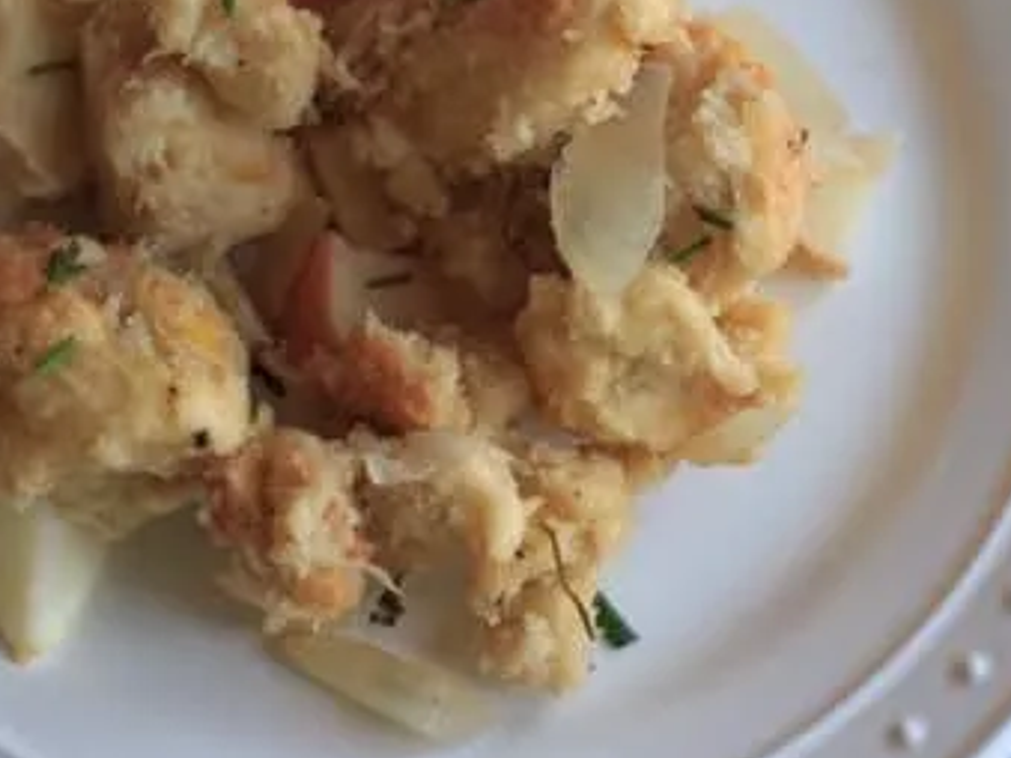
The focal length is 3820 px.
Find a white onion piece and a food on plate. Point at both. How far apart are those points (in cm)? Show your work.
White onion piece: at (827, 138), depth ≈ 60.3 cm
Food on plate: at (380, 195), depth ≈ 58.1 cm
Offset in the image plane ≈ 7.0 cm
Depth offset = 60.3 - 58.1 = 2.2 cm
Total distance = √(offset in the image plane² + depth offset²) = √(7.0² + 2.2²) = 7.3 cm
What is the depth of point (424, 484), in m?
0.555
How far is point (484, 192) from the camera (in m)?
0.581
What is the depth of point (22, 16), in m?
0.578
